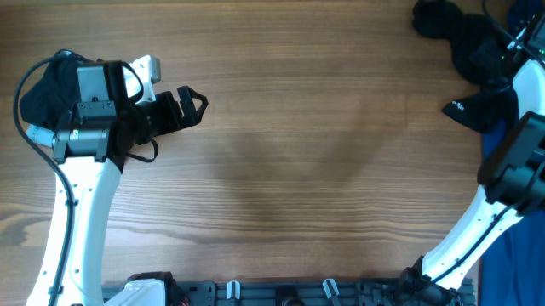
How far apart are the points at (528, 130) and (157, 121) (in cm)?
54.0
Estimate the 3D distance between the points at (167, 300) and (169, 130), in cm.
30.1
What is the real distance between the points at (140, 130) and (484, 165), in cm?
53.1
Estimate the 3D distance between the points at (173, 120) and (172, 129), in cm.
1.6
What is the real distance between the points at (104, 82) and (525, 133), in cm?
57.2
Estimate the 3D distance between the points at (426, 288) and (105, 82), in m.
0.62
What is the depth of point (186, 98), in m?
0.64
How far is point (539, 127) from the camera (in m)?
0.52
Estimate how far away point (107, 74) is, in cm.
53.1
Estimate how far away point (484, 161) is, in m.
0.60
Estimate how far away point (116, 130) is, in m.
0.50
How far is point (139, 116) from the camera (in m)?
0.59
